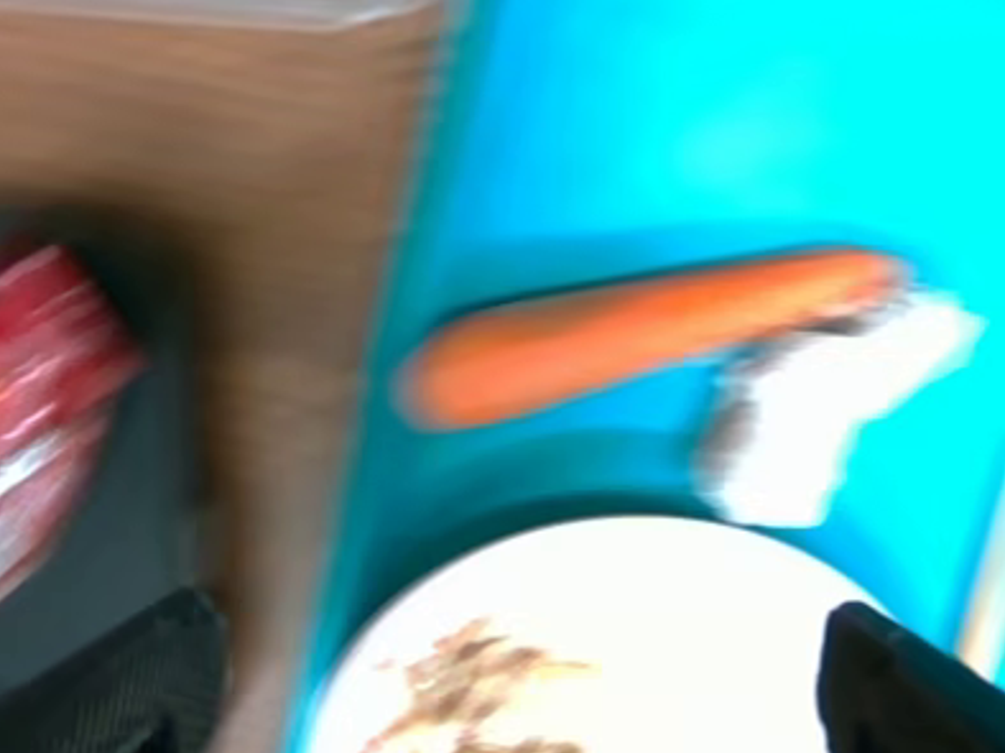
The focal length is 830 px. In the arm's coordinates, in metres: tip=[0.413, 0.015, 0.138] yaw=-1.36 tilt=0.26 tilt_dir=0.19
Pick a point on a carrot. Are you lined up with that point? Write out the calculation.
Carrot: pixel (534, 350)
Spot straight below the gripper: (516, 389)
Gap right in the image ≈ 0.004 m
Gap up in the image ≈ 0.009 m
Image right, in the arm's axes = (cos(yaw), sin(yaw)) = (cos(-1.36), sin(-1.36)) = (0.209, -0.978)
Image up, in the arm's axes = (-sin(yaw), cos(yaw)) = (0.978, 0.209)
Move = gap right · image right + gap up · image up = 0.004 · (0.209, -0.978) + 0.009 · (0.978, 0.209) = (0.010, -0.002) m
Target = tip + move = (0.413, 0.015) + (0.010, -0.002) = (0.423, 0.013) m
Length of the move = √(0.010² + (-0.002)²) = 0.010 m
Lined up (within 0.02 m)? 0.010 < 0.02, so yes
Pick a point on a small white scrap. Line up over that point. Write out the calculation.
Small white scrap: pixel (817, 384)
Spot straight below the gripper: (516, 389)
Gap right in the image ≈ 0.079 m
Gap up in the image ≈ -0.002 m
Image right, in the arm's axes = (cos(yaw), sin(yaw)) = (cos(-1.36), sin(-1.36)) = (0.209, -0.978)
Image up, in the arm's axes = (-sin(yaw), cos(yaw)) = (0.978, 0.209)
Move = gap right · image right + gap up · image up = 0.079 · (0.209, -0.978) + (-0.002) · (0.978, 0.209) = (0.015, -0.078) m
Target = tip + move = (0.413, 0.015) + (0.015, -0.078) = (0.428, -0.063) m
Length of the move = √(0.015² + (-0.078)²) = 0.079 m
Lined up to begin with (within 0.02 m)? 0.079 ≥ 0.02, so no
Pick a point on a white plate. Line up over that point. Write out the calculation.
White plate: pixel (677, 601)
Spot straight below the gripper: (516, 389)
Gap right in the image ≈ 0.046 m
Gap up in the image ≈ -0.067 m
Image right, in the arm's axes = (cos(yaw), sin(yaw)) = (cos(-1.36), sin(-1.36)) = (0.209, -0.978)
Image up, in the arm's axes = (-sin(yaw), cos(yaw)) = (0.978, 0.209)
Move = gap right · image right + gap up · image up = 0.046 · (0.209, -0.978) + (-0.067) · (0.978, 0.209) = (-0.056, -0.059) m
Target = tip + move = (0.413, 0.015) + (-0.056, -0.059) = (0.357, -0.044) m
Length of the move = √((-0.056)² + (-0.059)²) = 0.081 m
Lined up to begin with (within 0.02 m)? 0.081 ≥ 0.02, so no
